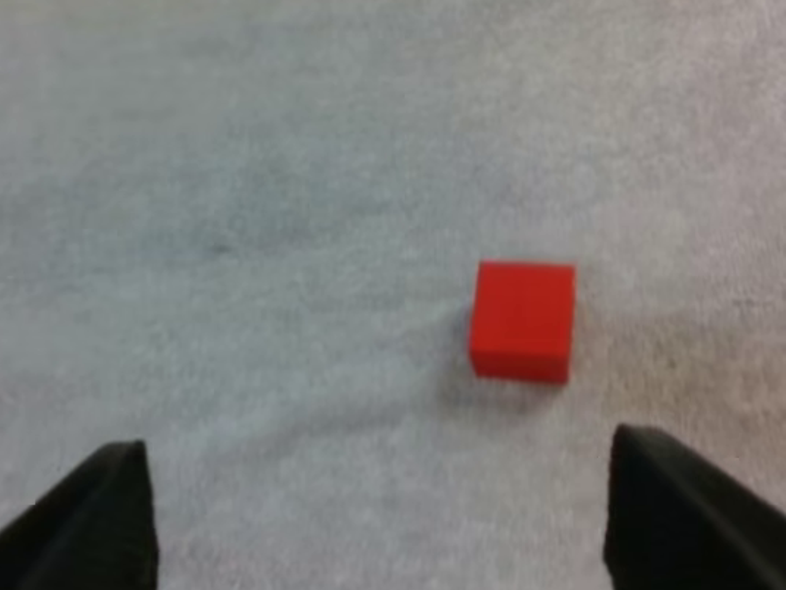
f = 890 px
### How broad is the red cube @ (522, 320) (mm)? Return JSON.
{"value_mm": 41}

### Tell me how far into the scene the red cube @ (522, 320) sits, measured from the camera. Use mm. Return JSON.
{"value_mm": 361}

